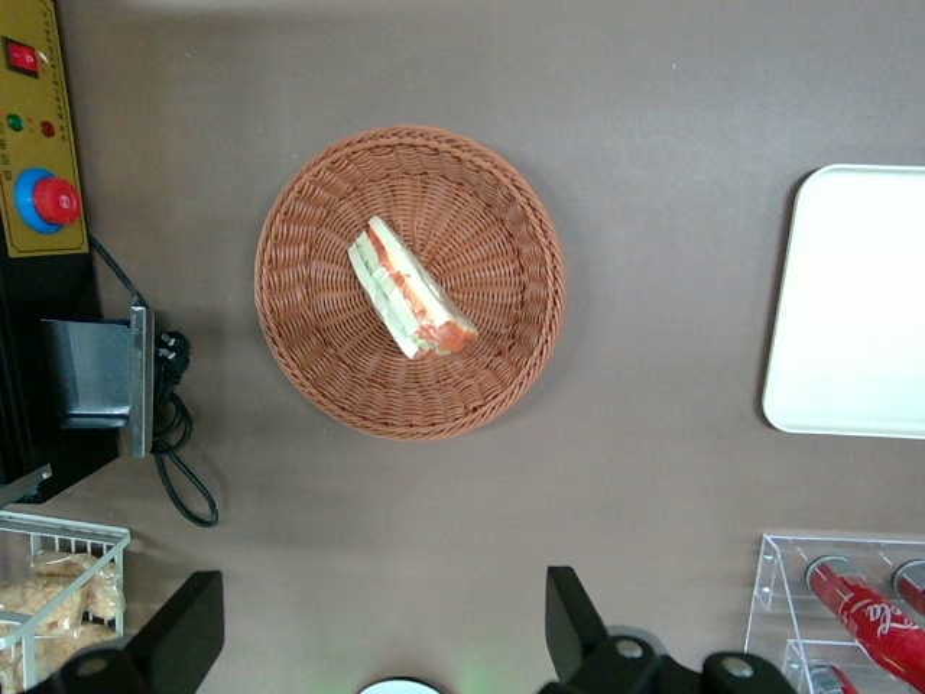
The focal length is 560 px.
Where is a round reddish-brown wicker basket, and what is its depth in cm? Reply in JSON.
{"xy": [320, 369], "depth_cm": 56.8}
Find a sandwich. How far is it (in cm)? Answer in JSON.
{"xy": [409, 291], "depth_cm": 47.1}
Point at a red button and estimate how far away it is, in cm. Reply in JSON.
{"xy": [48, 129], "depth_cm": 51.6}
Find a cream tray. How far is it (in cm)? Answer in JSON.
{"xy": [852, 318], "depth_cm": 55.2}
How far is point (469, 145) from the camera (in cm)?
50.2
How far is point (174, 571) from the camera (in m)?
0.668
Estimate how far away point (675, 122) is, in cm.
52.6
